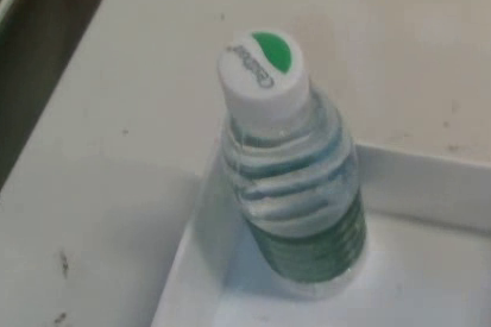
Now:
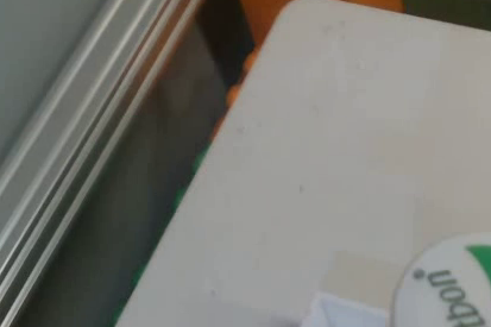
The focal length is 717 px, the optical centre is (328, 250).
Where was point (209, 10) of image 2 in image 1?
out of view
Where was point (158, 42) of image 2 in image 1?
out of view
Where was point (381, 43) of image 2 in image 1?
out of view
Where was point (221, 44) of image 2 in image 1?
out of view
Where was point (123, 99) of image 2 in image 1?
out of view
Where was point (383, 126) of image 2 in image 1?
out of view
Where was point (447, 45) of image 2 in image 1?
out of view
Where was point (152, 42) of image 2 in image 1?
out of view
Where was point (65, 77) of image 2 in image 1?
out of view
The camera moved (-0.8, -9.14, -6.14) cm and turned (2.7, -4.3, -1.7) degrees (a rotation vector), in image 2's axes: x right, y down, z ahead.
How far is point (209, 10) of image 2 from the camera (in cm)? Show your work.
Same point in image 1: out of view, so can't triangulate
Estimated depth ≈ 92.1 cm
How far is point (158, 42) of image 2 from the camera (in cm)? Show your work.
Same point in image 1: out of view, so can't triangulate
Estimated depth ≈ 77.4 cm
